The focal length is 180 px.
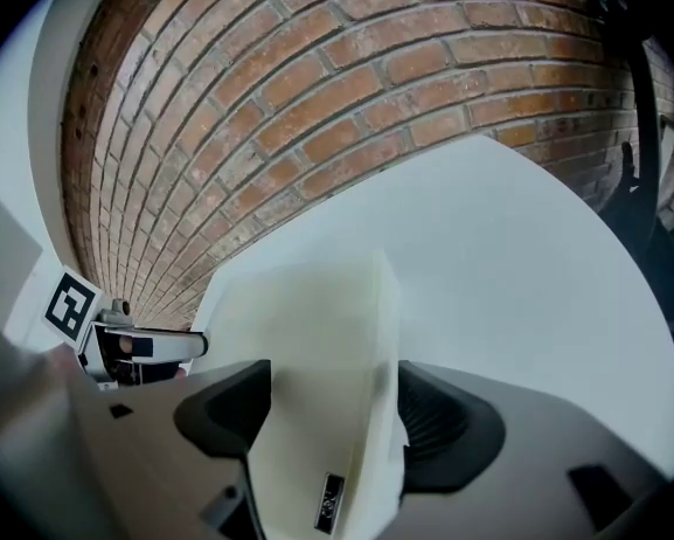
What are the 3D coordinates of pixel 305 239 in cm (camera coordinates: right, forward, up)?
(-6.0, 33.0, 5.9)

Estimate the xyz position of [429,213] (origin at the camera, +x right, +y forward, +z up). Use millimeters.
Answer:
(119, 211, 74)

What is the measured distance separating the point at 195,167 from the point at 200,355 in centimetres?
37.6

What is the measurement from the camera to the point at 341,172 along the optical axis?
12.68 inches

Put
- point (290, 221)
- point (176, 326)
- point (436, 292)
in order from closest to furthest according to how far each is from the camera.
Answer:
point (436, 292)
point (290, 221)
point (176, 326)

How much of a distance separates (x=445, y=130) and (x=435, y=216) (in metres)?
0.204

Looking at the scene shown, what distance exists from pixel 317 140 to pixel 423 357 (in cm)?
35.3

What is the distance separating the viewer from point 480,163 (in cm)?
20.2

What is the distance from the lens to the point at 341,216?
0.306 meters

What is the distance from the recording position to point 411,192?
0.248 meters

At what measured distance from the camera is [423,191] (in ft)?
0.775

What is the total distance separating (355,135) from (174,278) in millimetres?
843

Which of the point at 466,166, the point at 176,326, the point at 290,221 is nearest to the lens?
the point at 466,166

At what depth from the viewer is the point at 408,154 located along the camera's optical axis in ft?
0.951

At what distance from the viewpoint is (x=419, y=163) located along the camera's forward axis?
276 mm

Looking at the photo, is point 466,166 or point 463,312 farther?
point 466,166

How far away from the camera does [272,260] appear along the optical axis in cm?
35.7

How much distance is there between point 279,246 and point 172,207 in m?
0.332

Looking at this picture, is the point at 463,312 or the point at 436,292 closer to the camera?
the point at 463,312

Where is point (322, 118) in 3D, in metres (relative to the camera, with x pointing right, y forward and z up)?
(-0.022, 0.246, 0.254)

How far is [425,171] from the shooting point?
0.841 feet

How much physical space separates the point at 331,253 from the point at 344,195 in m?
0.145
